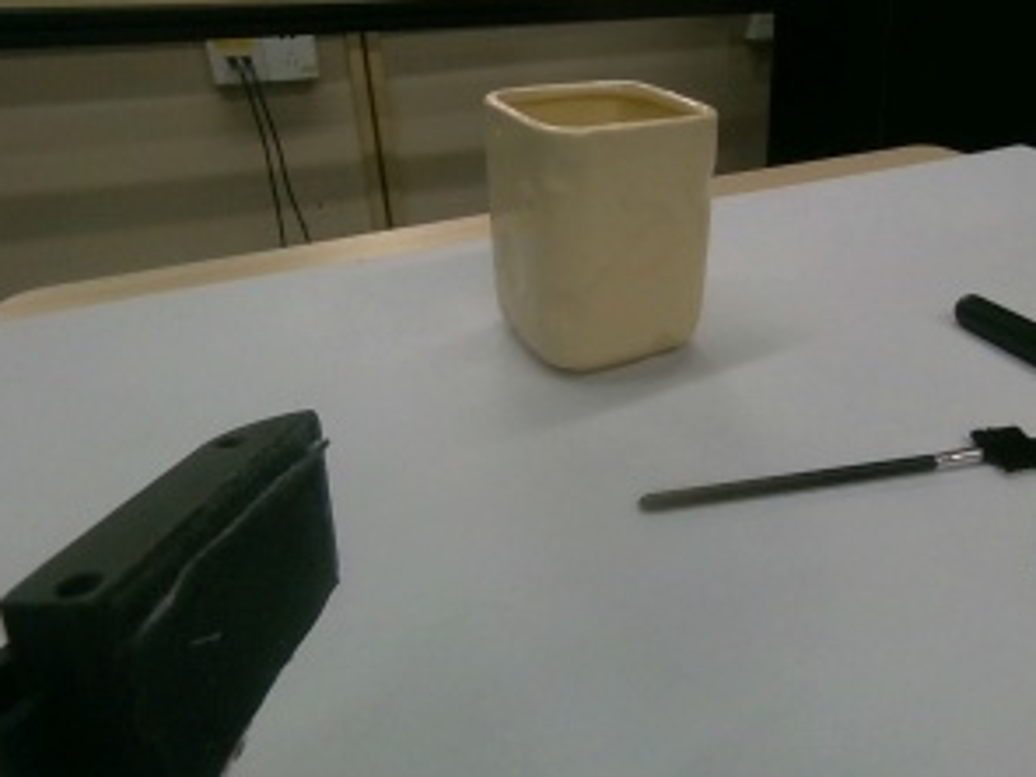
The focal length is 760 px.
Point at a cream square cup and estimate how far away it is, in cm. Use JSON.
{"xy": [600, 148], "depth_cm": 28.2}
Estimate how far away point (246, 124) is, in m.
1.312
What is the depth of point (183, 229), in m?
1.331
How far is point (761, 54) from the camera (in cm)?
184.6
